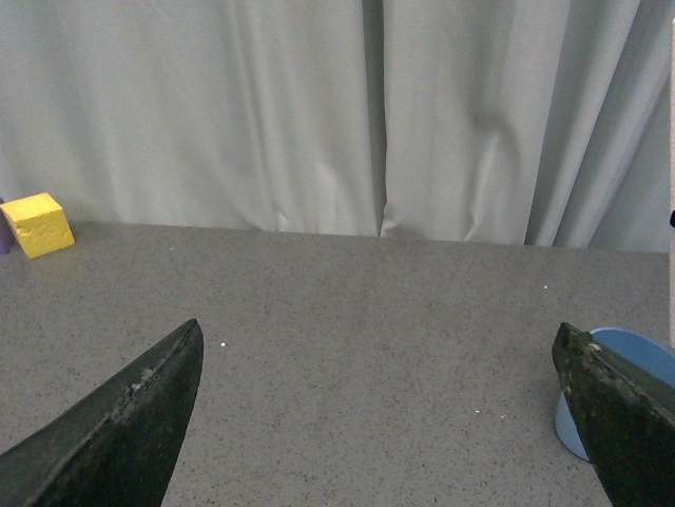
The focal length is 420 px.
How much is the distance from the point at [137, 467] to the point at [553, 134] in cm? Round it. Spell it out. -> Sixty-four centimetres.
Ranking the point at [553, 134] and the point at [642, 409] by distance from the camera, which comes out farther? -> The point at [553, 134].
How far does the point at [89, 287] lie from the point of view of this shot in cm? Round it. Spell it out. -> Fifty-three centimetres.
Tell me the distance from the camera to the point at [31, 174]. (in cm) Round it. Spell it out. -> Sixty centimetres.
